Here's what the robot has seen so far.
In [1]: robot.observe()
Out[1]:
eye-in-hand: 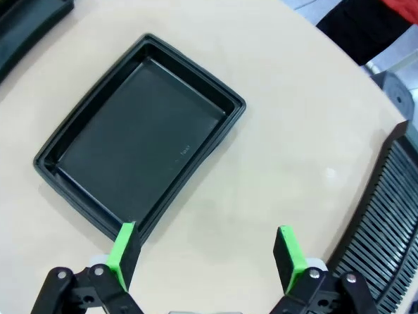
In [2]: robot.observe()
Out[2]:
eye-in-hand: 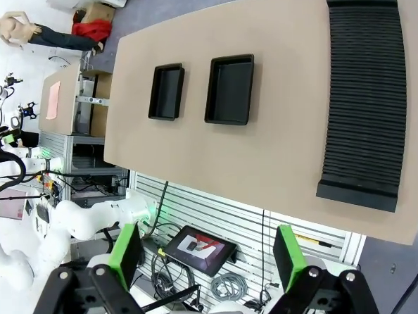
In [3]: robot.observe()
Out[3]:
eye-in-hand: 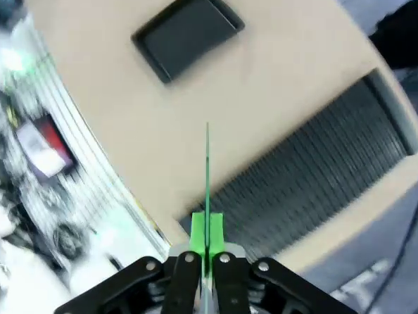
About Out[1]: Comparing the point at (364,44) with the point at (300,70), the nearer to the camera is the point at (300,70).
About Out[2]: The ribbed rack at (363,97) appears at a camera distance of 455 millimetres.
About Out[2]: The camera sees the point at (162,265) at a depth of 1047 millimetres.
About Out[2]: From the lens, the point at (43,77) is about 2785 millimetres away.
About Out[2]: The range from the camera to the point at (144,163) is 922 millimetres.
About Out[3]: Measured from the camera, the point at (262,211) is 455 millimetres away.
